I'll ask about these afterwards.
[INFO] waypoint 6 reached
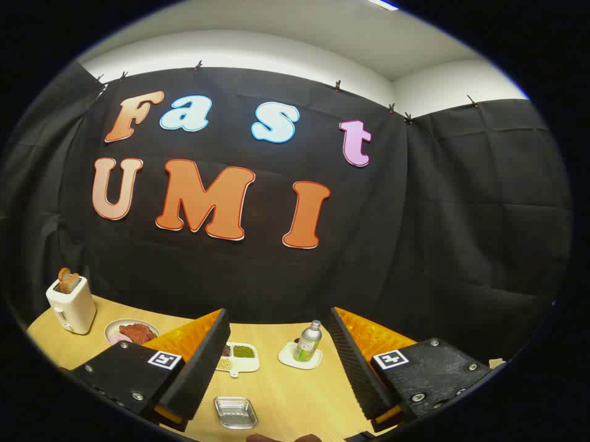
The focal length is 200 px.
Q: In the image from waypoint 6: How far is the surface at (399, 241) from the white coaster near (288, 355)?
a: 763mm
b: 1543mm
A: a
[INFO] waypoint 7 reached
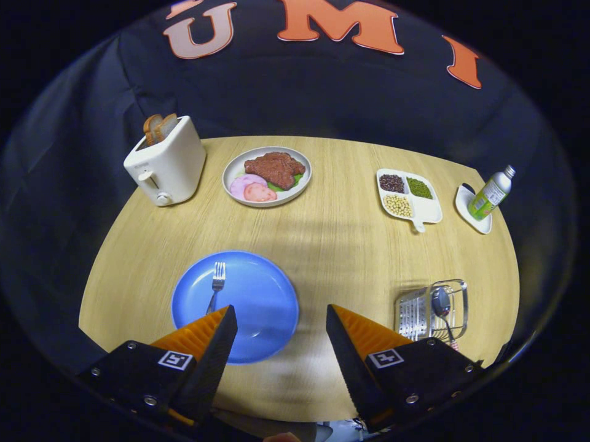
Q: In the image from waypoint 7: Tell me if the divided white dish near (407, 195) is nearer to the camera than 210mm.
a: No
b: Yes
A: a
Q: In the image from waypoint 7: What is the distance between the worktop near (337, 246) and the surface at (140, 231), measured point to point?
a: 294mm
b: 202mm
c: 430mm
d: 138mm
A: c
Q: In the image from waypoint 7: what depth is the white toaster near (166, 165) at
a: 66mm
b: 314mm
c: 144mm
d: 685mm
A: b
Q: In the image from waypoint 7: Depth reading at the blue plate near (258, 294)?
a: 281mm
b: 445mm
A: a
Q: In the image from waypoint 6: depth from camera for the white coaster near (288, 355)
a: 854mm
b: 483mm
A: b
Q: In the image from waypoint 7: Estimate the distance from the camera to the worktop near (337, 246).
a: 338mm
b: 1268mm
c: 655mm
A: a
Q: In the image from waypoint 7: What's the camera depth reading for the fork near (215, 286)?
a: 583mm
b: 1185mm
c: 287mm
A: c
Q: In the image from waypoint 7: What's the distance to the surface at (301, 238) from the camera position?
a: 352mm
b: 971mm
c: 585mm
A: a
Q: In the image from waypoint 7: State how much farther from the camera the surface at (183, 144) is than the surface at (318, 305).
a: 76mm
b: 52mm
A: a
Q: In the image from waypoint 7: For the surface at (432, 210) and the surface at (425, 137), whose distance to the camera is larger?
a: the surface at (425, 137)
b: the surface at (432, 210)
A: a
